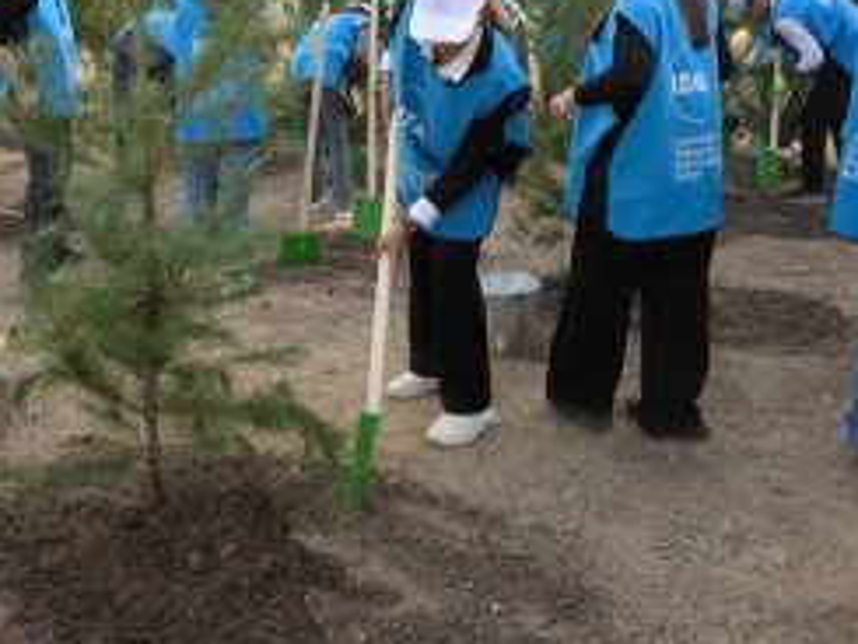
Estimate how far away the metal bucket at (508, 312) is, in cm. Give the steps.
Edge pixels: (511, 269), (511, 356)
Real size ≈ 39.7 cm
Size in pixels = 356 − 269 = 87 px
Focal length ≈ 1110 px
Depth = focal length × real size / size in pixels = 1110 × 39.7 / 87 = 506.5 cm
